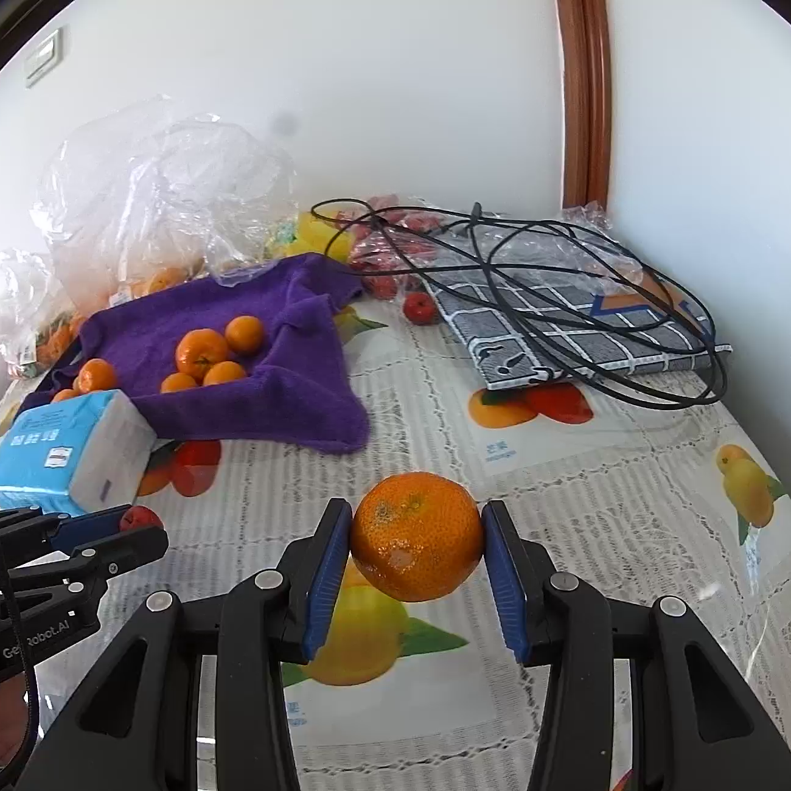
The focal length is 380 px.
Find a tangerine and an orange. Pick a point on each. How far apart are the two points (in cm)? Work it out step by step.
Tangerine: at (245, 330), depth: about 27.4 cm
Orange: at (417, 533), depth: about 10.0 cm
Gap in the image plane: about 16.9 cm
Depth gap = 27.4 - 10.0 = 17.4 cm
Distance = sqrt(gap in the image plane^2 + depth gap^2) = sqrt(16.9^2 + 17.4^2) = 24.3 cm
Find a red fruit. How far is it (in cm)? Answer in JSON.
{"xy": [417, 308], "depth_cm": 29.9}
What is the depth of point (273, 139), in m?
0.375
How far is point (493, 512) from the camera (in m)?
0.108
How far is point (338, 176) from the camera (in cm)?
43.4
